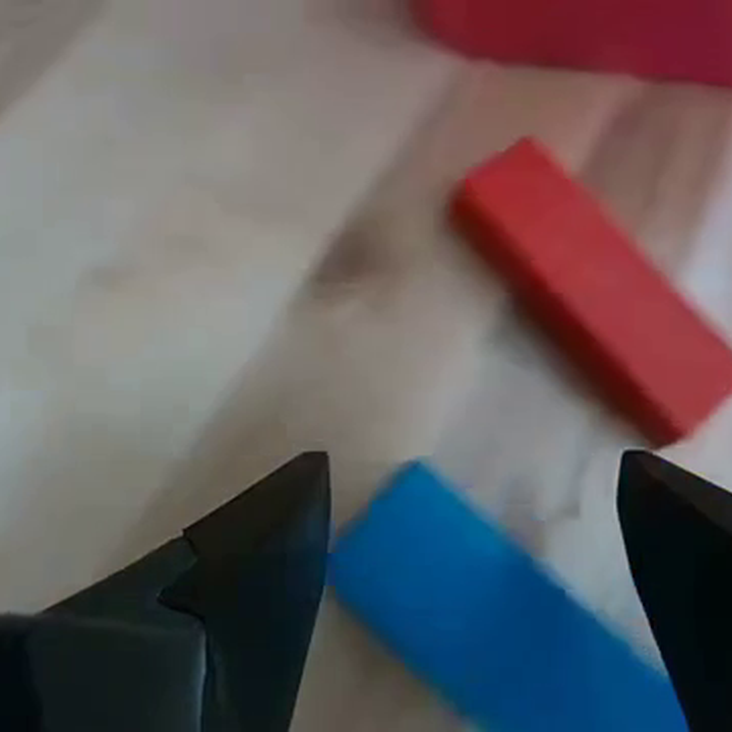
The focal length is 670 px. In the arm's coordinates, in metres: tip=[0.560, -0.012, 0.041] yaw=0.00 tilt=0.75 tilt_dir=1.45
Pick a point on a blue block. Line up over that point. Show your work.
Blue block: pixel (493, 608)
Spot straight below the gripper: (450, 505)
Error right in the image: about 0.008 m
Error up in the image: about -0.019 m
Image right, in the arm's axes = (cos(yaw), sin(yaw)) = (cos(0.00), sin(0.00)) = (1.000, 0.000)
Image up, in the arm's axes = (-sin(yaw), cos(yaw)) = (0.000, 1.000)
Move = error right * image right + error up * image up = 0.008 * (1.000, 0.000) + (-0.019) * (0.000, 1.000) = (0.008, -0.019) m
New position = tip + move = (0.560, -0.012) + (0.008, -0.019) = (0.568, -0.031) m
Length of the move = sqrt(0.008^2 + (-0.019)^2) = 0.021 m
Lined up already (within 0.02 m)? 0.021 >= 0.02, so no
